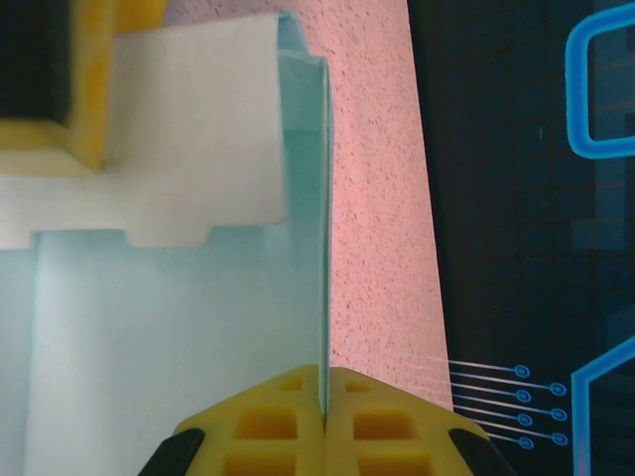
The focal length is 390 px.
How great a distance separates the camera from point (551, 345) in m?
0.466

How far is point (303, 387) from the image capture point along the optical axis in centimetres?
8.0

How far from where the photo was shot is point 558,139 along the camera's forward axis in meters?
0.406

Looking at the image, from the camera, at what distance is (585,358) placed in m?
0.450

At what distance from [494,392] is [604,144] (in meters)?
0.333

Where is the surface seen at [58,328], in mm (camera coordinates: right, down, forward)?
(-96, 32, 142)

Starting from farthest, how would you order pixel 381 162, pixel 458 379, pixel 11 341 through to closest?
pixel 458 379
pixel 381 162
pixel 11 341

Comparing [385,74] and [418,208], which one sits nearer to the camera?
[385,74]

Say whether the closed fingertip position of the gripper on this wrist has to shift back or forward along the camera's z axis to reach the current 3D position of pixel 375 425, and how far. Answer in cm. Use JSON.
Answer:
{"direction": "back", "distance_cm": 2.1}

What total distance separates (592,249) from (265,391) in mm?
459

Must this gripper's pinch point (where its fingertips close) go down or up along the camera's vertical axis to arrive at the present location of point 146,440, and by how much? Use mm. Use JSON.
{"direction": "down", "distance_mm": 43}

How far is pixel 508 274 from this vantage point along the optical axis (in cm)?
47.1

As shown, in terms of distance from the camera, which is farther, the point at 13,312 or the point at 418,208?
the point at 418,208

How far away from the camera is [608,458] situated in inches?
18.41

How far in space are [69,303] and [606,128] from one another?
469 mm

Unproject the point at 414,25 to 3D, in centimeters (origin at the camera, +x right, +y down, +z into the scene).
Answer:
(11.1, -25.2, 44.7)

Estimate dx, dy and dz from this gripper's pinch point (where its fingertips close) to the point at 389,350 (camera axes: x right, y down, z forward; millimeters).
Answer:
(64, 67, 269)

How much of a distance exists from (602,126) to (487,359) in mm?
307

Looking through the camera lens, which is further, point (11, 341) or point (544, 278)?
point (544, 278)

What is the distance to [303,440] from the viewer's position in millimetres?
60

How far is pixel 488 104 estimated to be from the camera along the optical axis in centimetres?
43.1

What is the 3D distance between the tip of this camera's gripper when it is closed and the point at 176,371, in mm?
81

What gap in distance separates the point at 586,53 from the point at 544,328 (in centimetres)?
30.3

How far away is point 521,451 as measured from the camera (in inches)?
20.61

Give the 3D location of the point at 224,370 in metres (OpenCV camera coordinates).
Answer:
(-0.035, 0.048, 0.144)

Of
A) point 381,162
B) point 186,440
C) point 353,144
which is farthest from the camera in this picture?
point 381,162

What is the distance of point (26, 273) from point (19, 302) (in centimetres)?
1.0
